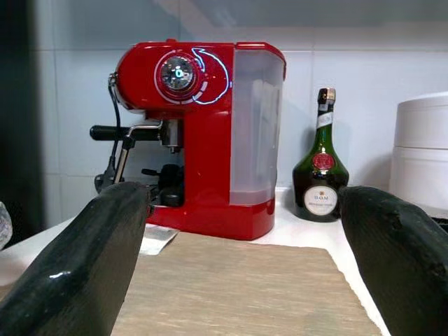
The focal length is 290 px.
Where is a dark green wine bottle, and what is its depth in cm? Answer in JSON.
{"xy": [320, 173], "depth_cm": 48.4}
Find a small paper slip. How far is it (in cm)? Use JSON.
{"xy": [157, 236], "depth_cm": 36.7}
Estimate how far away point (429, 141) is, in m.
0.39
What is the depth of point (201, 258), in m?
0.33
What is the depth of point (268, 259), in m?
0.34
